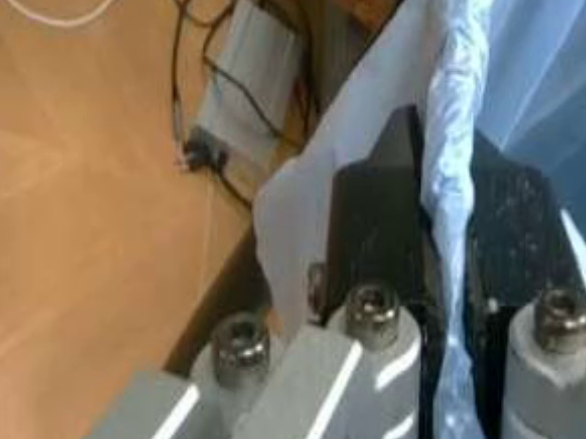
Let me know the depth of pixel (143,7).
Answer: 114.5 cm
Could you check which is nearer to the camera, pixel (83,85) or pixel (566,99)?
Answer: pixel (566,99)
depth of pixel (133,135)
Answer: 104.4 cm
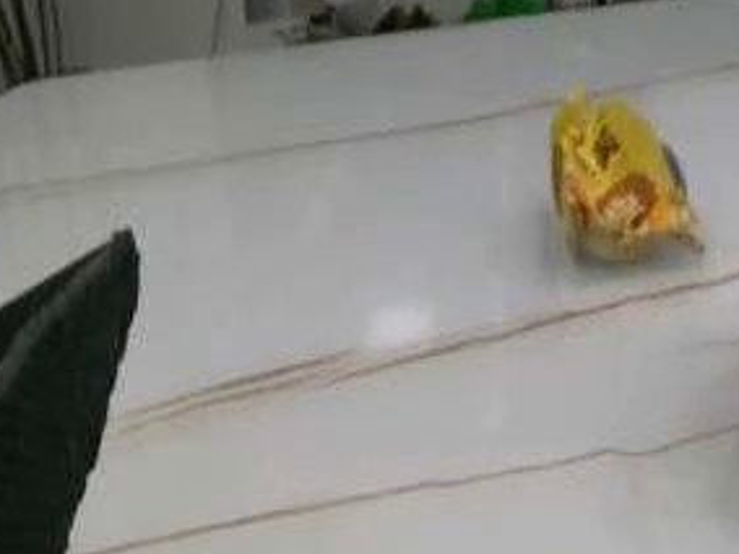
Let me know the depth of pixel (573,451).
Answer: 32.2 cm
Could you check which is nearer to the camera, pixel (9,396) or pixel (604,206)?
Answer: pixel (9,396)
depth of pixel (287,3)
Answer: 203.9 cm
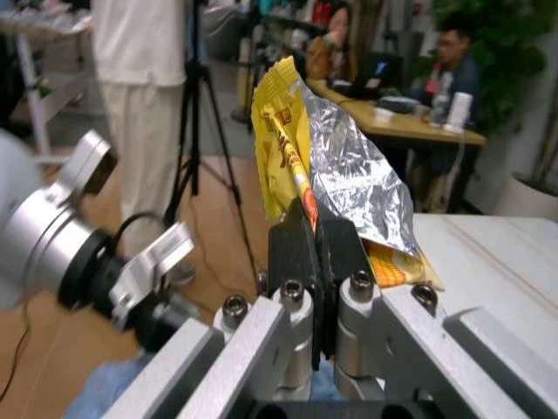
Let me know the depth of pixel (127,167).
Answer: 110.7 cm
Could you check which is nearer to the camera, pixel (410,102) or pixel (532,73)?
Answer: pixel (410,102)
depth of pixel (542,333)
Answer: 47.0 cm
